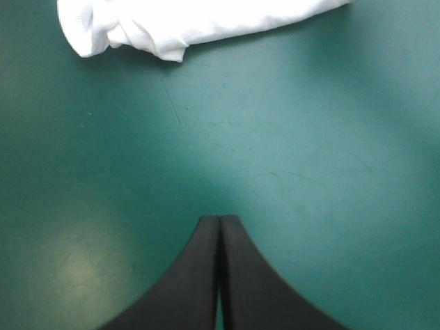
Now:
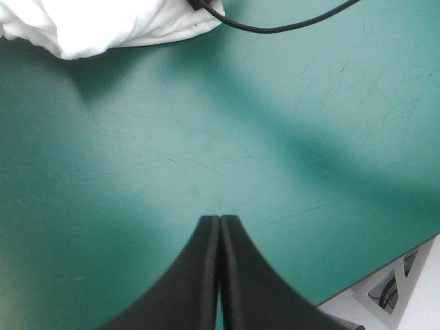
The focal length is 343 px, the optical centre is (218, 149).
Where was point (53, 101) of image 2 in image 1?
[151, 112]
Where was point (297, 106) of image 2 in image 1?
[431, 106]
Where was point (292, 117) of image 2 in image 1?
[424, 119]
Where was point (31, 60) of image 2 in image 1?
[129, 70]
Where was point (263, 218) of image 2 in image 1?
[383, 244]
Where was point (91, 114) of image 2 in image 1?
[188, 125]
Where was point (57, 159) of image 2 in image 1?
[157, 173]
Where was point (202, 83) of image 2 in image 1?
[309, 83]
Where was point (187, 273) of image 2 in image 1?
on the gripper
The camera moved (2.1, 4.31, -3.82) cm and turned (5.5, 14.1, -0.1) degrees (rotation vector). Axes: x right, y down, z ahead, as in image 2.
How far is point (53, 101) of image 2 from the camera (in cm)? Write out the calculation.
In image 1: (151, 112)
Lens distortion: small
Corrected for the turn = (151, 112) rotated by (-5.5, -14.1, 0.1) degrees = (58, 143)
Disparity in y = 143 - 101 = 42 px
Pixels from centre = 143 - 149 = -6 px
Depth = (focal length * move down - pixels from centre * move ahead) / disparity = (343 * 4.31 - (-6) * (-3.82)) / 42 = (1478.33 - 22.92) / 42 = 1455.41 / 42 = 34.7 cm
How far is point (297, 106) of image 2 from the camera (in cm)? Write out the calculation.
In image 1: (431, 106)
Lens distortion: small
Corrected for the turn = (431, 106) rotated by (-5.5, -14.1, 0.1) degrees = (327, 142)
Disparity in y = 142 - 106 = 36 px
Pixels from centre = 142 - 149 = -7 px
Depth = (focal length * move down - pixels from centre * move ahead) / disparity = (343 * 4.31 - (-7) * (-3.82)) / 36 = (1478.33 - 26.74) / 36 = 1451.59 / 36 = 40.3 cm
